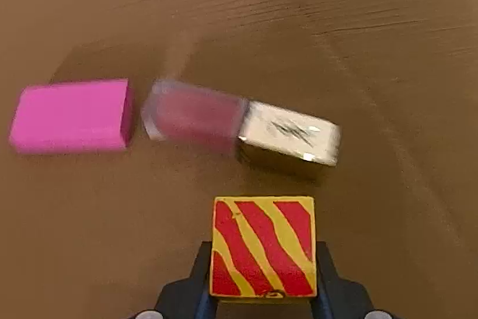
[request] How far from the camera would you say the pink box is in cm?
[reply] That's 14.9 centimeters.
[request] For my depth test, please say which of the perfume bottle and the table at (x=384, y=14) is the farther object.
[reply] That would be the table.
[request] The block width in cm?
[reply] My estimate is 2.9 centimeters.
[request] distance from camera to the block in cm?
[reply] 9.8 centimeters from the camera.
